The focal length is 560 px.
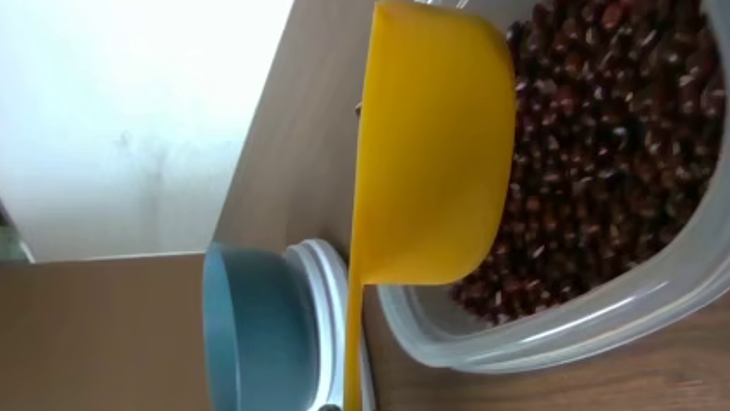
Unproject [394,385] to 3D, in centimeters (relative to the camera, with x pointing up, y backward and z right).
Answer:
(-12.6, -38.8, 2.1)

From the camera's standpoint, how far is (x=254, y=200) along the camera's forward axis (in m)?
0.802

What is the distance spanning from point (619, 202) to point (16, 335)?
1.248m

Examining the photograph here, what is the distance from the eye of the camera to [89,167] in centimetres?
85.8

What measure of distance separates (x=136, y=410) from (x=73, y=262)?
34.2 centimetres

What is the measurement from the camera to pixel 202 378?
1189 millimetres

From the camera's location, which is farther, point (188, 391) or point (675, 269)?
point (188, 391)

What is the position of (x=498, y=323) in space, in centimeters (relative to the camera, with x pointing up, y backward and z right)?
(-4.1, -19.5, 4.7)

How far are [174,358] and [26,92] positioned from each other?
2.275 feet

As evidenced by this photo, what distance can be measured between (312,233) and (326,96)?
134mm

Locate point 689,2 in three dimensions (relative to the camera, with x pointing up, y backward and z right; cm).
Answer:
(4.9, -13.8, 7.9)

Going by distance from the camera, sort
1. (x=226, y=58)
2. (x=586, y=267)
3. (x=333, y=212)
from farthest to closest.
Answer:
(x=226, y=58)
(x=333, y=212)
(x=586, y=267)

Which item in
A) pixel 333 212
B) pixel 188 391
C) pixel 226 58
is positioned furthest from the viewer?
pixel 188 391

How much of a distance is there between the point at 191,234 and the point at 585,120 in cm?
111.0

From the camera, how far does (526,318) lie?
0.470 ft

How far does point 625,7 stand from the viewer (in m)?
0.153

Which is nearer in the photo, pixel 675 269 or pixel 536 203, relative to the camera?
pixel 675 269

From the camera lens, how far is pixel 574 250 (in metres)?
0.171

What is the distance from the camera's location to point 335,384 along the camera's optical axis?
16.77 inches

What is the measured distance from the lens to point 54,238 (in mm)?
1086

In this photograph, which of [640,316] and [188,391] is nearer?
[640,316]

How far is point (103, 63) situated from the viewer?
2.108ft
